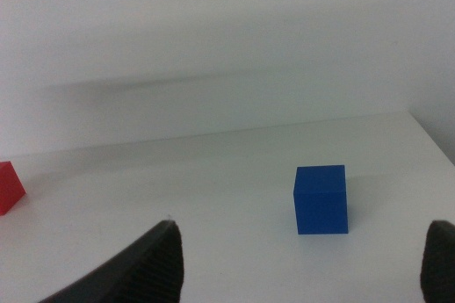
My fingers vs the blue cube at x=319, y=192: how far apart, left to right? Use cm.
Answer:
right 2.9
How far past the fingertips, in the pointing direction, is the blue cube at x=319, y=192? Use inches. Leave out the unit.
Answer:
9.0
